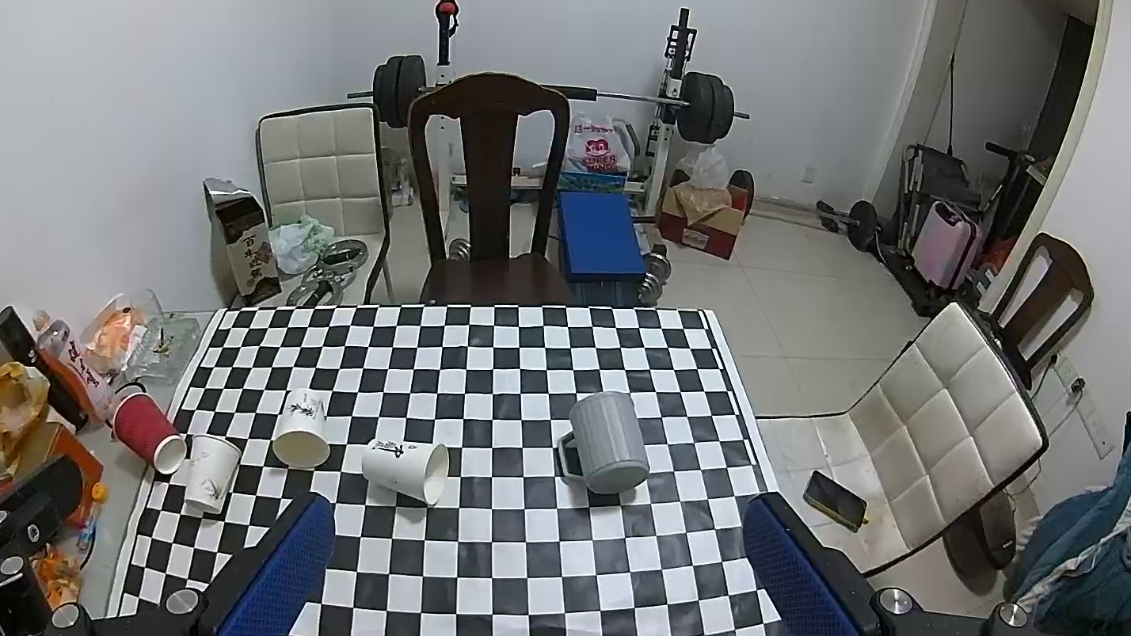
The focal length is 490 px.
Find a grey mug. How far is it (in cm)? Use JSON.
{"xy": [610, 443], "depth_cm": 53.2}
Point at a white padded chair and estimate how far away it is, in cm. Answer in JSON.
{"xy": [931, 436], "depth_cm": 76.7}
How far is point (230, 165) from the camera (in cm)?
107.1
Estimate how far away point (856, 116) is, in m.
2.072
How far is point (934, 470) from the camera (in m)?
0.742
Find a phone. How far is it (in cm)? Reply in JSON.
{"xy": [835, 499], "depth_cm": 85.9}
